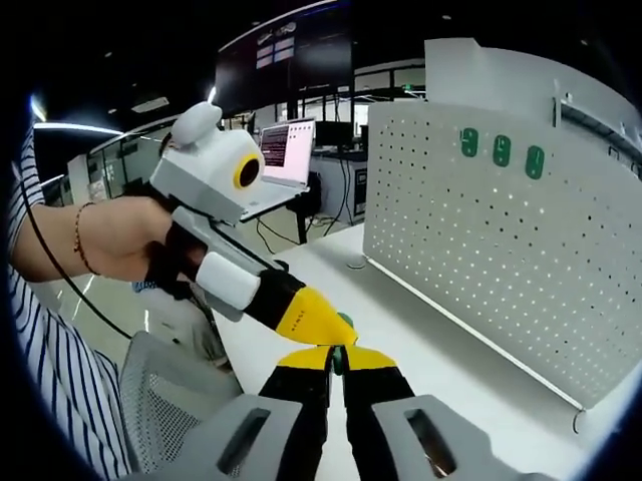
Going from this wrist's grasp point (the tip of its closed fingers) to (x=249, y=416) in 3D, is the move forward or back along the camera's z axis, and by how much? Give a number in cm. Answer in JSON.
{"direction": "back", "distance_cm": 8.3}

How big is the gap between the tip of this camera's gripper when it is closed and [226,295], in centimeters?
7.9

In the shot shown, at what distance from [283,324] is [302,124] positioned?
26.96 inches

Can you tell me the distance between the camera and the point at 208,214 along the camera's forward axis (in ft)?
0.418

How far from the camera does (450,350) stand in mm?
296

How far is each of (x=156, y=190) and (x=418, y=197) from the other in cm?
37.1

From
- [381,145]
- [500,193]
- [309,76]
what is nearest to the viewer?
[500,193]

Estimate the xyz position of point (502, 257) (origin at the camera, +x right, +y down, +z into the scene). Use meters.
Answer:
(0.253, 0.016, 0.245)

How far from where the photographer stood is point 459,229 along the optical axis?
301 millimetres

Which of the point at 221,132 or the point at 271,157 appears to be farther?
the point at 271,157

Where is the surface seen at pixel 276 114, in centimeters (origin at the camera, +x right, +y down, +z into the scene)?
(-133.0, -305.2, 410.5)

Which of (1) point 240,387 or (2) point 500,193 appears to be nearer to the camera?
(2) point 500,193

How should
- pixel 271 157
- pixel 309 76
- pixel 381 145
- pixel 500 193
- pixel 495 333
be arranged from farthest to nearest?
pixel 271 157, pixel 309 76, pixel 381 145, pixel 495 333, pixel 500 193

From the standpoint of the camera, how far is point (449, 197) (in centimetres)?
29.9

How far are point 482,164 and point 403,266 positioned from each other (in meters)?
0.264

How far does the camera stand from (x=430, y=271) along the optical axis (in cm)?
37.5

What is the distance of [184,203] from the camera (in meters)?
0.106

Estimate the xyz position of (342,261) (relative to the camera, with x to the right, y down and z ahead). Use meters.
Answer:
(0.022, 0.037, 0.535)

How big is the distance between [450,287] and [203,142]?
16.11 inches

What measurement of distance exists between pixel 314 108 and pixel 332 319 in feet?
18.549

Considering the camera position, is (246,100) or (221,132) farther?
(246,100)

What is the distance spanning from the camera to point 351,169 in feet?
7.131

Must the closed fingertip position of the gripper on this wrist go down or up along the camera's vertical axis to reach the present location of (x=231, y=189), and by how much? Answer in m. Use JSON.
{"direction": "up", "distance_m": 0.094}

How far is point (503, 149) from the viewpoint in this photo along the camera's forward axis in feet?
0.641

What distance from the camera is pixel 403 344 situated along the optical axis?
320mm

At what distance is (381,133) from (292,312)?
1.257 feet

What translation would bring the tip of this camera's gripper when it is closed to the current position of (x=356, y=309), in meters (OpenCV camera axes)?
(0.033, 0.066, 0.268)
